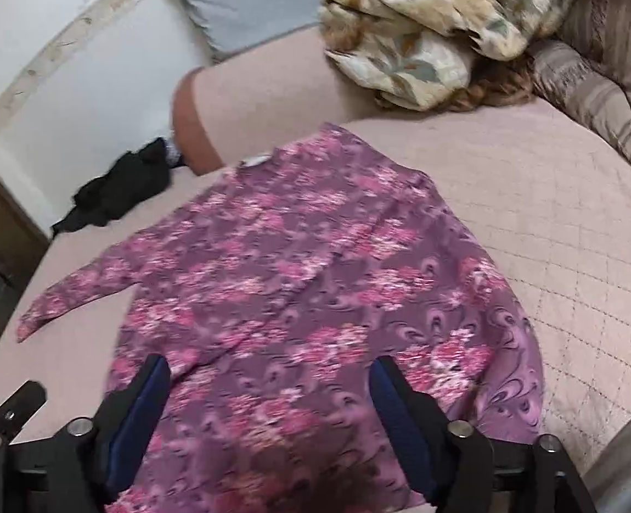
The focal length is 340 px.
1. Which one is farther, camera-wise: the surface at column 137, row 438 or the surface at column 424, row 1?
the surface at column 424, row 1
2. Which one is farther, camera-wise: the surface at column 552, row 234 or the surface at column 116, row 416?
the surface at column 552, row 234
3. Which one is farther, camera-wise: the surface at column 291, row 53 or the surface at column 144, row 99?
the surface at column 144, row 99
4. Estimate the true distance between the surface at column 552, row 234 and the surface at column 144, row 99. (Unit: mm)
1000 millimeters
5. Give me the depth of the surface at column 142, row 22. (Unit: mm)
665 millimeters
6. Work out how far the surface at column 142, row 22 is from the surface at column 137, row 438. (Unit: mm)
994 millimeters
7. What distance is there between the surface at column 424, row 1 and the surface at column 116, row 416? (Unit: mm)
605 millimeters
